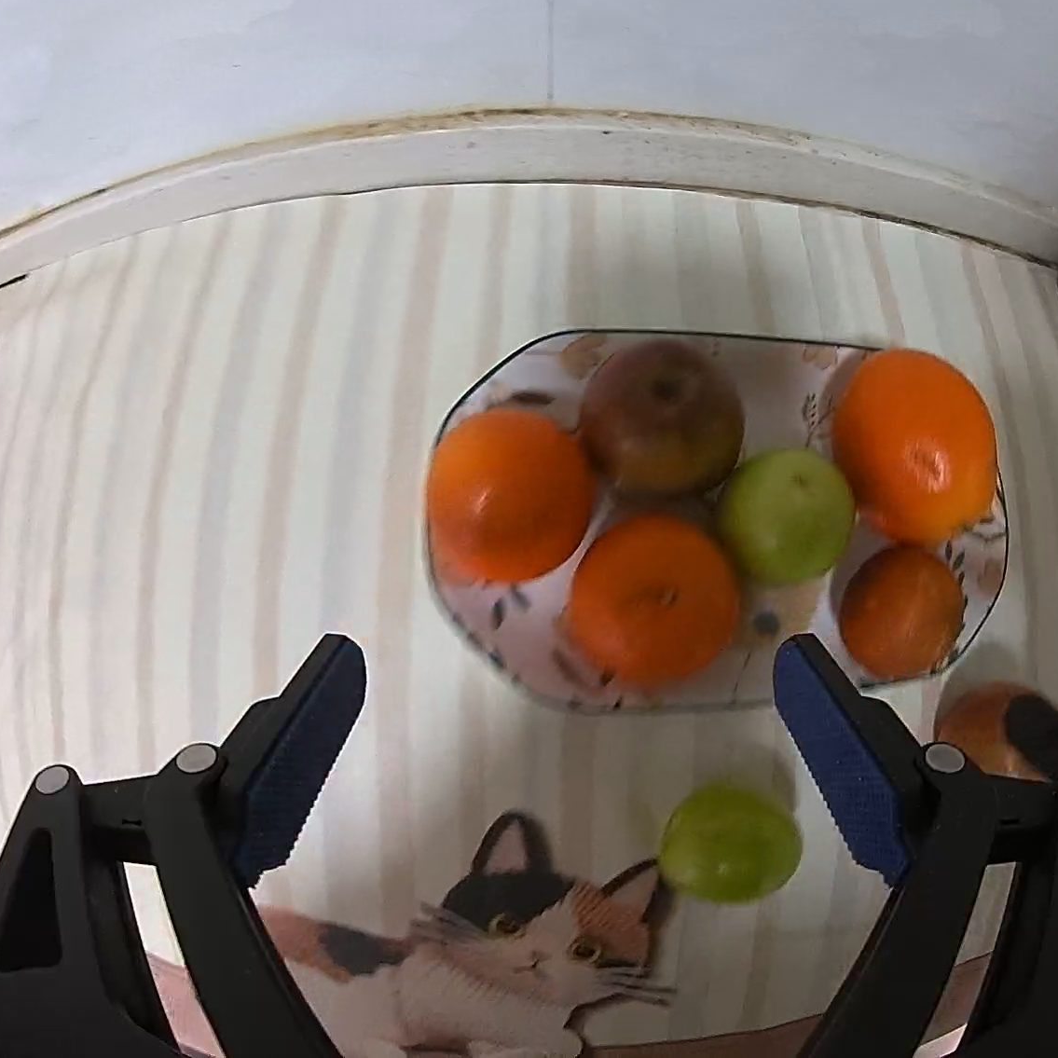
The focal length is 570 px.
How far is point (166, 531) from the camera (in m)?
0.24
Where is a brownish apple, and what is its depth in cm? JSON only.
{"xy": [661, 416], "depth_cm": 19.5}
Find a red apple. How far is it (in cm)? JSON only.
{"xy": [978, 733], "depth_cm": 19.1}
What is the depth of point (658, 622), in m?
0.19
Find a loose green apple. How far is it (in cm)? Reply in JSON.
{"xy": [731, 842], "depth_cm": 17.7}
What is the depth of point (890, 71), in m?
0.20
